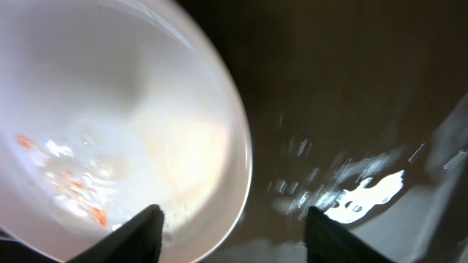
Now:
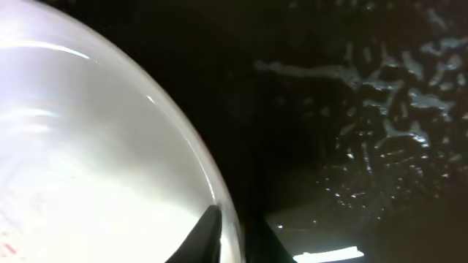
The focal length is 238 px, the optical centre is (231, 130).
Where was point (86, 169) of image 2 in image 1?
[113, 97]
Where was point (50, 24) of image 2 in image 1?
out of view
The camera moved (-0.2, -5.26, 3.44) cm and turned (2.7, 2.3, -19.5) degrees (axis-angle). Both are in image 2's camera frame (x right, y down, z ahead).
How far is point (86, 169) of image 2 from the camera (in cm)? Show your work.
Match in image 1: (113, 97)
Lens distortion: small
With the camera's turn undone = (113, 97) rotated by (-2.7, -2.3, 19.5) degrees = (118, 68)
Shift in y = 68 − 169 = -101 px
Pixels from centre = 68 − 130 = -62 px
Depth = (focal length × move down − pixels from centre × move ahead) ÷ shift = (238 × (-5.26) − (-62) × 3.44) ÷ (-101) = (-1251.88 − (-213.28)) ÷ (-101) = -1038.6 ÷ (-101) = 10.3 cm
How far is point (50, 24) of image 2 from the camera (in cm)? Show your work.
Match in image 1: out of view, so can't triangulate
Depth ≈ 9.1 cm
